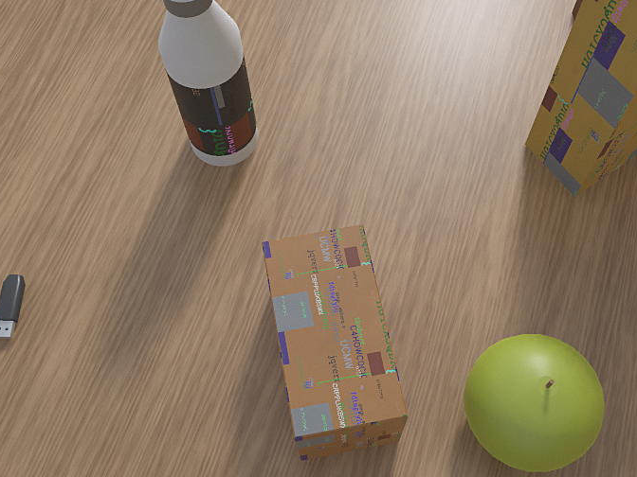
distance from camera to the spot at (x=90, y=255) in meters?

0.555 meters

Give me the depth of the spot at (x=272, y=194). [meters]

0.572 meters

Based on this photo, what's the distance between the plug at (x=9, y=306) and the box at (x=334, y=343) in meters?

0.243 meters

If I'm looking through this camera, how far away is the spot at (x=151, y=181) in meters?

0.580 meters

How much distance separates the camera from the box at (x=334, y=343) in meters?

0.441 meters

